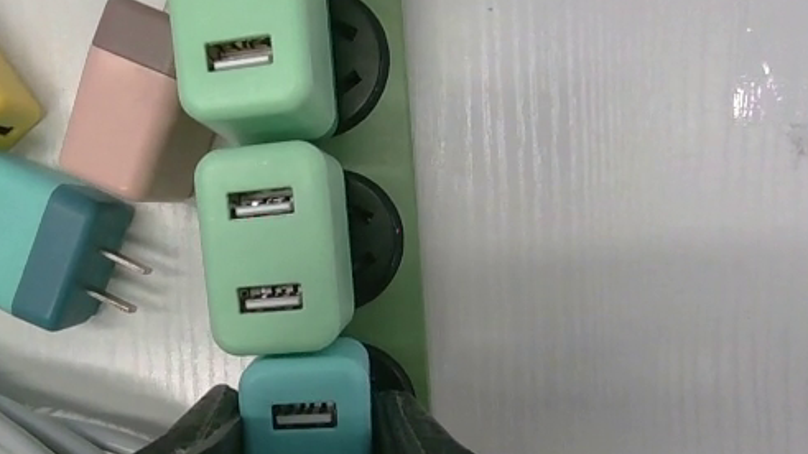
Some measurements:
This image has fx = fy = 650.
Input: When the wrist drifts right in the image from above the teal-and-blue plug at (28, 242), is it going away from or toward the green power strip?
1. away from 2. toward
Output: 2
Input: Between the pink plug at (132, 101) and the image centre, which has the smaller pixel x-coordinate, the object or the centre?
1. the centre 2. the object
Output: 2
Input: Scanning the image from right to left, is the green power strip passed before the teal-and-blue plug at (28, 242)?
1. yes 2. no
Output: 1
